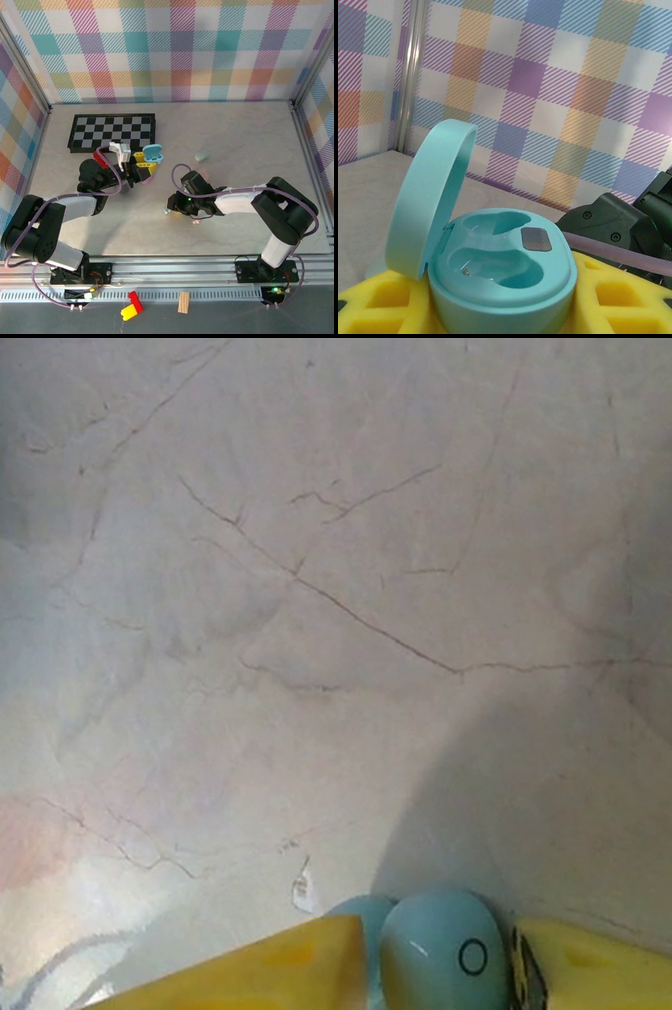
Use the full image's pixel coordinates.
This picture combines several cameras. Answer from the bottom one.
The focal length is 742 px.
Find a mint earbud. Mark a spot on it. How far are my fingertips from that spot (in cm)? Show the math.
Where the fingertips would meet: at (441, 954), depth ≈ 9.3 cm
Mint earbud: at (444, 979), depth ≈ 8.5 cm
Ahead = object depth - fingertip depth = 8.5 - 9.3 = -0.8 cm
Right of the fingertips ≈ 0.0 cm
Down from the fingertips ≈ 0.0 cm
Straight-line distance = √(ahead² + right² + down²) = √((-0.8)² + 0.0² + 0.0²) = 0.8 cm
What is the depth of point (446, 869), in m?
0.099
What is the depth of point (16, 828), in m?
0.220
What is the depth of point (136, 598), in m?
0.138
